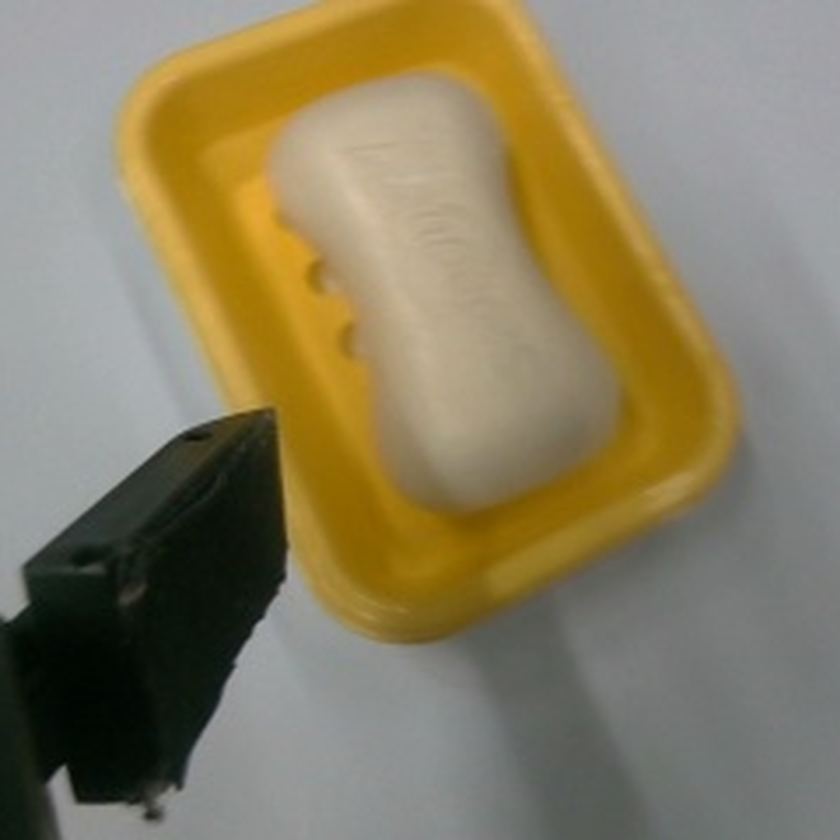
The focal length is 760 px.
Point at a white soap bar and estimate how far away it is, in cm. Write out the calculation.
Pixel: (386, 166)
Edges: (361, 87), (528, 488)
Span in the image = sqrt((528 - 361)^2 + (488 - 87)^2) = 434 px
Real span: about 8.7 cm
Distance from the camera = focal length * real span / span in the image = 760 * 8.7 / 434 = 15.2 cm
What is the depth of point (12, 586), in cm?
16.6
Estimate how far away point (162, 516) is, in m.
0.07
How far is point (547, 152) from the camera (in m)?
0.17
